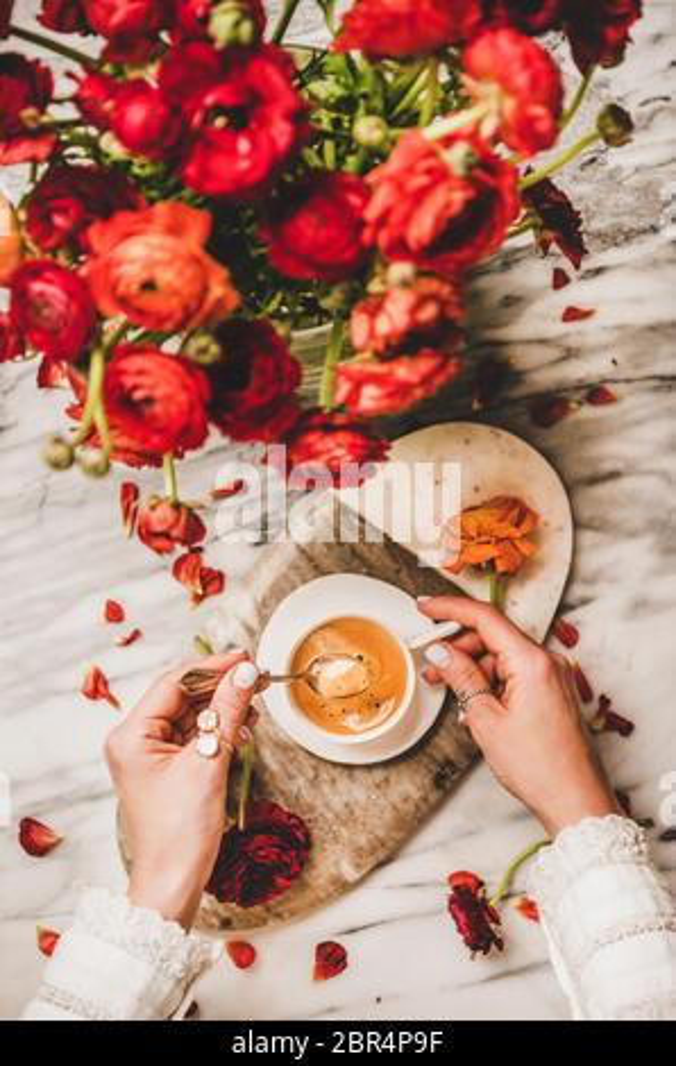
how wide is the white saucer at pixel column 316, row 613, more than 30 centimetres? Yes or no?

no

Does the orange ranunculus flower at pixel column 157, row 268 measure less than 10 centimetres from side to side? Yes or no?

yes

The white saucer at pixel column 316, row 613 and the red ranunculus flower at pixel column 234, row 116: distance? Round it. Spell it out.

forty centimetres

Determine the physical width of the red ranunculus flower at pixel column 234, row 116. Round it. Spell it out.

seven centimetres

